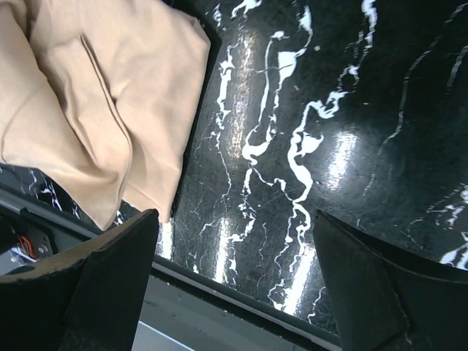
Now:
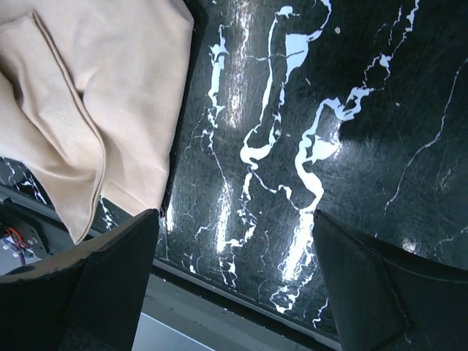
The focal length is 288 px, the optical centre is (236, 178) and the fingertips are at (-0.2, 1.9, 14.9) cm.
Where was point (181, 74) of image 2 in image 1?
[198, 85]
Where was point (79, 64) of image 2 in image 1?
[116, 77]
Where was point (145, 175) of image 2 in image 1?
[161, 174]
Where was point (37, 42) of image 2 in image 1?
[81, 58]
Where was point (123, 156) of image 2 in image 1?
[145, 156]
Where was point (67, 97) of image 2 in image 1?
[103, 102]
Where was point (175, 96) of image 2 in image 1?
[192, 103]
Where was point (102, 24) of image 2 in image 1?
[139, 46]
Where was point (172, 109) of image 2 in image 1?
[188, 114]
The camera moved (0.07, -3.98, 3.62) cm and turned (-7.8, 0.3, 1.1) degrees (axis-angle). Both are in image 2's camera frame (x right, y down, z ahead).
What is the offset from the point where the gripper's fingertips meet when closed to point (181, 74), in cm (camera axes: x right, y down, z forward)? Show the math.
In image 1: (198, 85)
Lens distortion: small
With the camera's turn undone = (198, 85) rotated by (7.8, -0.3, -1.1) degrees = (192, 40)
Disparity in y = 40 − 74 = -34 px
Pixels from centre = 40 − 178 = -138 px
Depth = (focal length × move down − pixels from centre × move ahead) / disparity = (288 × (-3.98) − (-138) × 3.62) / (-34) = (-1146.24 − (-499.56)) / (-34) = -646.68 / (-34) = 19.0 cm
Right of the camera = (x − centre x) × depth / focal length = (181 − 236) × 19.0 / 288 = -3.6 cm
Down from the camera = (y − centre y) × depth / focal length = (74 − 178) × 19.0 / 288 = -6.9 cm
Offset = (right, down, depth) − fingertips = (-3.6, -6.9, 19.0) − (-0.2, 1.9, 14.9) = (-3.4, -8.8, 4.1) cm
Is that point where the fingertips would close? no
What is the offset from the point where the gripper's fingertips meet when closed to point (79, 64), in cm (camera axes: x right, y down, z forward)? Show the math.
In image 1: (116, 77)
Lens distortion: small
With the camera's turn undone = (116, 77) rotated by (7.8, -0.3, -1.1) degrees = (105, 33)
Disparity in y = 33 − 64 = -31 px
Pixels from centre = 33 − 178 = -145 px
Depth = (focal length × move down − pixels from centre × move ahead) / disparity = (288 × (-3.98) − (-145) × 3.62) / (-31) = (-1146.24 − (-524.9)) / (-31) = -621.34 / (-31) = 20.0 cm
Right of the camera ≈ -11.1 cm
Down from the camera ≈ -8.0 cm
Offset = (right, down, depth) − fingertips = (-11.1, -8.0, 20.0) − (-0.2, 1.9, 14.9) = (-10.9, -9.9, 5.1) cm
Is that point where the fingertips would close? no
